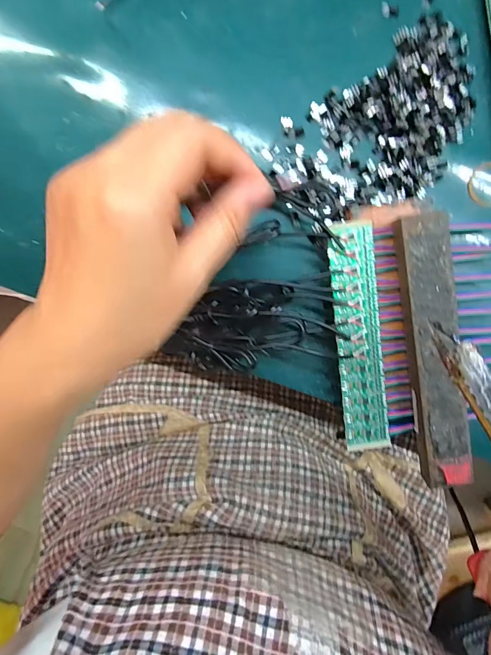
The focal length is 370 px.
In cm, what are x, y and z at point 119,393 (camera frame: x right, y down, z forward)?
(-12.8, 6.8, 40.4)

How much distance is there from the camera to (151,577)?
21.2 centimetres

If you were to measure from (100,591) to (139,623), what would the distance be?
0.106ft

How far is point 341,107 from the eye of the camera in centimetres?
25.7

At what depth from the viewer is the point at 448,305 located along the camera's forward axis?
23.4cm

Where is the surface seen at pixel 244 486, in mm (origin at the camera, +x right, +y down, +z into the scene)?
(2, 128, 304)

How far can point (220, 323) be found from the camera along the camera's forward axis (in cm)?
26.6

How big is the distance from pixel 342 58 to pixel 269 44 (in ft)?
0.177

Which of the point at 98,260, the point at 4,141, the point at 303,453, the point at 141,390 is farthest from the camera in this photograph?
the point at 141,390

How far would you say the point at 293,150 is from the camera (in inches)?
10.36

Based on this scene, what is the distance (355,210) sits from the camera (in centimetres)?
25.3

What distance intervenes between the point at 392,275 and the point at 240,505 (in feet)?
0.689

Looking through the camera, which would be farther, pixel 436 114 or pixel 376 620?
pixel 436 114

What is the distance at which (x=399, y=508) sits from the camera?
34.7 centimetres

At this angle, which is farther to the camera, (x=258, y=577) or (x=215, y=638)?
(x=258, y=577)

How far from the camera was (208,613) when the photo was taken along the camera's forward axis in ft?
0.621

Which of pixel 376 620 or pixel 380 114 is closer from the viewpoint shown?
pixel 376 620

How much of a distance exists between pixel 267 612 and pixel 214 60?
34.8 cm

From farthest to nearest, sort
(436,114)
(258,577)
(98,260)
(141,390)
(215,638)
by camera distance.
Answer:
(141,390) → (436,114) → (258,577) → (215,638) → (98,260)

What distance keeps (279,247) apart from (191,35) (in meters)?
0.160

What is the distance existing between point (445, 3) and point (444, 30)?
20 millimetres

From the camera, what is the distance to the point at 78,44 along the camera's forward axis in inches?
10.55

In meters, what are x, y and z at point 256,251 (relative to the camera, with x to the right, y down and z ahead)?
(0.010, -0.058, 0.278)
